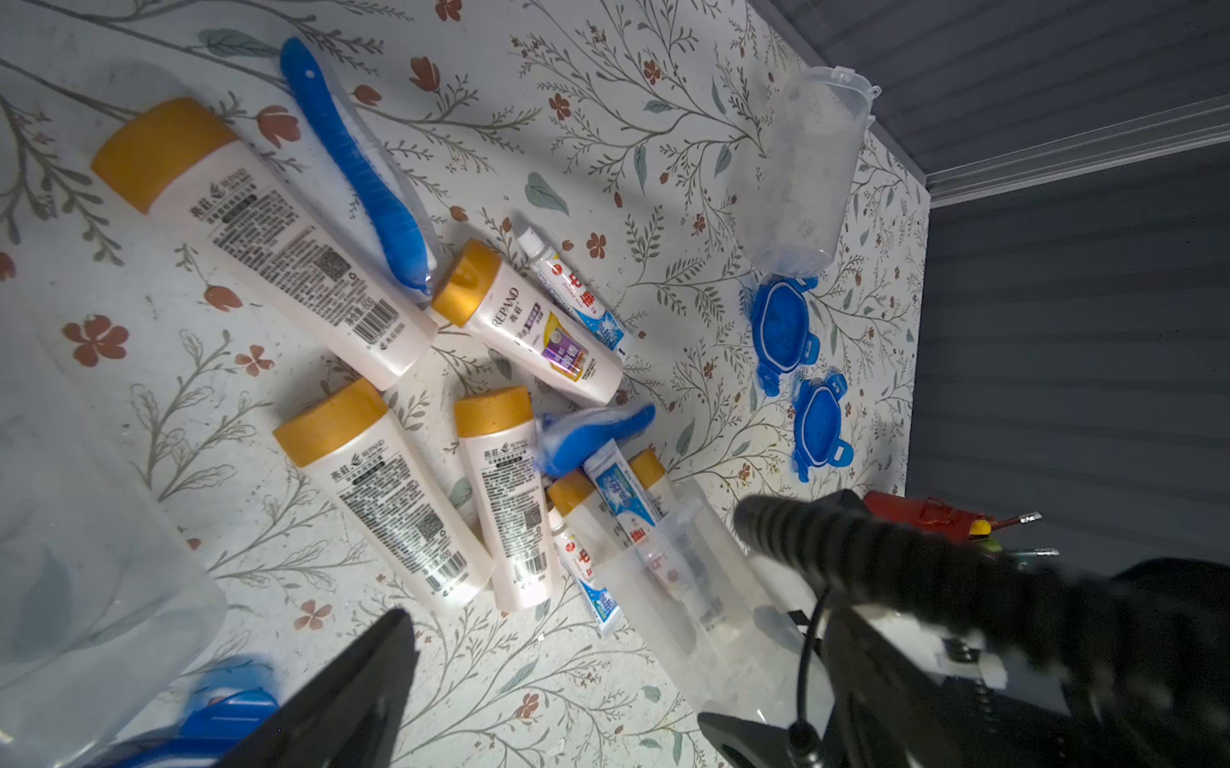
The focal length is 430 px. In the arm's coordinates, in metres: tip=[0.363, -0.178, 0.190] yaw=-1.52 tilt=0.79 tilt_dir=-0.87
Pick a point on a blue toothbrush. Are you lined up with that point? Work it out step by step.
Blue toothbrush: pixel (407, 254)
Where the gripper would land if lowered vertically: (424, 489)
Gap right in the picture ≈ -0.005 m
Gap up in the picture ≈ 0.107 m
Picture right, in the arm's axes = (cos(yaw), sin(yaw)) = (cos(-1.52), sin(-1.52)) = (0.051, -0.999)
Picture up, in the arm's axes = (-sin(yaw), cos(yaw)) = (0.999, 0.051)
Move = gap right × picture right + gap up × picture up = -0.005 × (0.051, -0.999) + 0.107 × (0.999, 0.051) = (0.107, 0.010) m
Target = tip + move = (0.363, -0.178) + (0.107, 0.010) = (0.470, -0.168) m
Length of the move = √(0.107² + 0.010²) = 0.107 m
Lined up (within 0.02 m)? 0.107 ≥ 0.02, so no
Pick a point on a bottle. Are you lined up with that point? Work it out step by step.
Bottle: pixel (343, 441)
Where the gripper would land if lowered vertically: (424, 489)
Gap right in the picture ≈ -0.033 m
Gap up in the picture ≈ 0.026 m
Picture right, in the arm's axes = (cos(yaw), sin(yaw)) = (cos(-1.52), sin(-1.52)) = (0.051, -0.999)
Picture up, in the arm's axes = (-sin(yaw), cos(yaw)) = (0.999, 0.051)
Move = gap right × picture right + gap up × picture up = -0.033 × (0.051, -0.999) + 0.026 × (0.999, 0.051) = (0.024, 0.034) m
Target = tip + move = (0.363, -0.178) + (0.024, 0.034) = (0.387, -0.144) m
Length of the move = √(0.024² + 0.034²) = 0.042 m
Lined up (within 0.02 m)? 0.042 ≥ 0.02, so no
